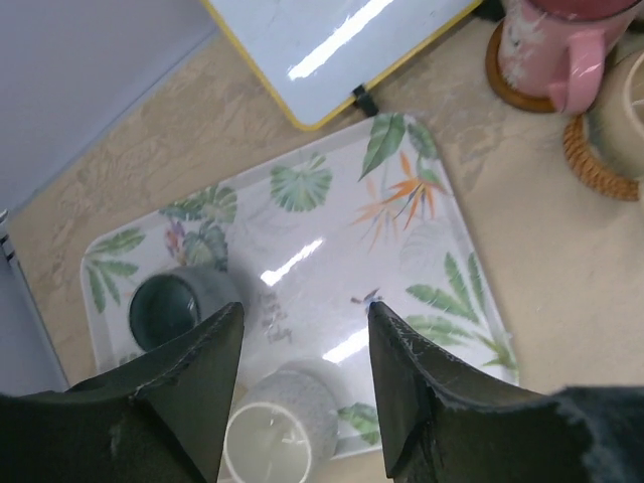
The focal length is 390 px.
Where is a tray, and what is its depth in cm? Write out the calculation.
Pixel: (347, 221)
Edges: (232, 177), (351, 453)
Span in pixels = √((351 − 232)² + (453 − 177)²) = 301 px
Physical span ≈ 31.2 cm
Distance from the camera = focal length × physical span / span in pixels = 390 × 31.2 / 301 = 40.4 cm
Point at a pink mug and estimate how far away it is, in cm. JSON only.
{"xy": [557, 42], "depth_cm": 27.4}
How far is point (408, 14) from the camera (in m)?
0.368
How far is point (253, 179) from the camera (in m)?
0.436
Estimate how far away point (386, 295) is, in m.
0.387
